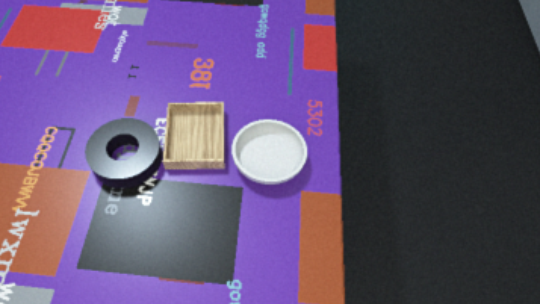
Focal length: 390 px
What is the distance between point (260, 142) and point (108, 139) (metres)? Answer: ~0.151 m
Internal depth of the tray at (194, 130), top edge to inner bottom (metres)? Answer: ~0.012 m
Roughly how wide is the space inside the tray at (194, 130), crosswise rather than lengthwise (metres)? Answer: ~0.054 m
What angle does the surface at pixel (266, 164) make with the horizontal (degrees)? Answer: ~0 deg
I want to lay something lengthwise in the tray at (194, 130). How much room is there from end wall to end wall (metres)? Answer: ~0.069 m
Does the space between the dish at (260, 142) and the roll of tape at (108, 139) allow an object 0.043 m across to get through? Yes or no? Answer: yes
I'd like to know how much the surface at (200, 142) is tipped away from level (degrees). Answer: ~0 deg
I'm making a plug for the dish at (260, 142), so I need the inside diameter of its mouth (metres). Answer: ~0.066 m
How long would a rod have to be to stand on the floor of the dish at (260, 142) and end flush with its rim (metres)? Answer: ~0.013 m
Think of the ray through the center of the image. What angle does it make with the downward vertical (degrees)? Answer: ~35 deg
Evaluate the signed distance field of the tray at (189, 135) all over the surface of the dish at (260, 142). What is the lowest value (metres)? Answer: ~0.008 m
